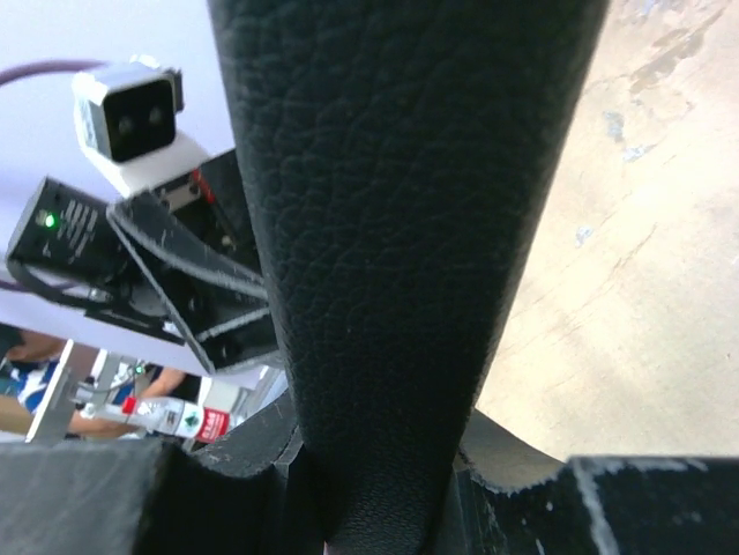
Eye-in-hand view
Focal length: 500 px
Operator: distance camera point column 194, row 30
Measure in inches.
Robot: Roughly 23.4 in.
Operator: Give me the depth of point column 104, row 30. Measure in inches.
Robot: Roughly 22.9 in.
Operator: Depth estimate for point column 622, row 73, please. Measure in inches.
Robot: Roughly 16.1 in.
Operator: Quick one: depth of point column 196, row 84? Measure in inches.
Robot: Roughly 24.6 in.
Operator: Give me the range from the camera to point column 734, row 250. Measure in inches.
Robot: Roughly 10.9 in.
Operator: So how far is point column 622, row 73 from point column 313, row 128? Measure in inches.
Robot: Roughly 17.7 in.
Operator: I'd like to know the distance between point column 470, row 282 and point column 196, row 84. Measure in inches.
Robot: Roughly 25.9 in.
